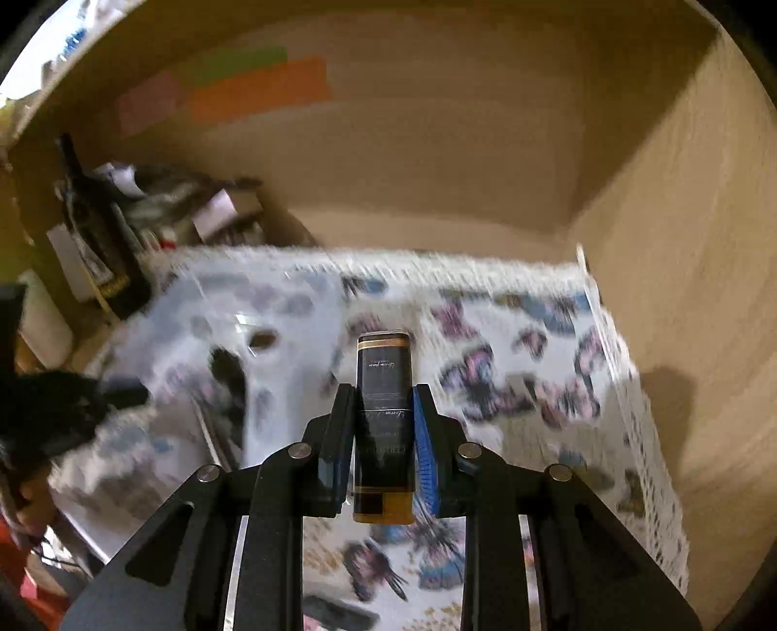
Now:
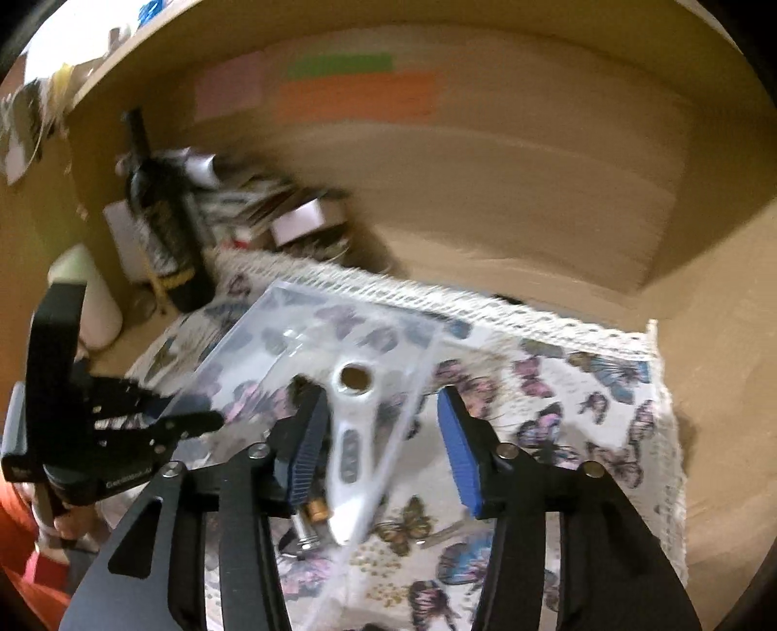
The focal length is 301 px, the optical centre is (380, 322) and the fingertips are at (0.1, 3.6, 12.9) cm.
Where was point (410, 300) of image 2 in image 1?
[323, 268]
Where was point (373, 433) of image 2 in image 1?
[287, 390]
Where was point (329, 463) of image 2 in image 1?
[247, 424]
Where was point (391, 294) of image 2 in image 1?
[304, 266]
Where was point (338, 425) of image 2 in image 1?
[253, 387]
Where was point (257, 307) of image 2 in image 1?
[185, 298]
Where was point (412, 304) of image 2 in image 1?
[326, 272]
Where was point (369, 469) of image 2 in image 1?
[285, 425]
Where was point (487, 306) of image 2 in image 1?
[401, 262]
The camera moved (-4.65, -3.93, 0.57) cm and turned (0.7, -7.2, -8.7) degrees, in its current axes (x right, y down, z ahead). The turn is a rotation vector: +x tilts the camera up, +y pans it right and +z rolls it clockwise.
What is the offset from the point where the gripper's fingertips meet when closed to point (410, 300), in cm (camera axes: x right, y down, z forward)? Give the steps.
In image 1: (323, 268)
Lens distortion: small
Corrected for the turn = (323, 268) rotated by (-0.7, 7.2, 8.7) degrees = (370, 267)
Disparity in x = 370 - 410 = -40 px
Pixels from centre = 370 - 380 = -10 px
Depth = (focal length * move right - pixels from centre * move ahead) / disparity = (301 * (-4.65) - (-10) * 0.57) / (-40) = (-1399.65 - (-5.7)) / (-40) = -1393.95 / (-40) = 34.8 cm
Right of the camera = (x - centre x) * depth / focal length = (410 - 380) * 34.8 / 301 = 3.5 cm
Down from the camera = (y - centre y) * depth / focal length = (300 - 322) * 34.8 / 301 = -2.5 cm
Offset = (right, down, depth) - fingertips = (3.5, -2.5, 34.8) - (0.1, 3.6, 12.9) = (3.4, -6.1, 21.9) cm
Between the fingers? no
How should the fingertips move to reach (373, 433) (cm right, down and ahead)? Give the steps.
In image 1: (287, 390)
Lens distortion: too large to triangulate
Depth ~ 22.0 cm
Right of the camera ~ -0.6 cm
Down from the camera ~ 8.5 cm
Offset = (right, down, depth) - fingertips = (-0.6, 8.5, 22.0) - (0.1, 3.6, 12.9) = (-0.7, 4.9, 9.1) cm
Between the fingers? no
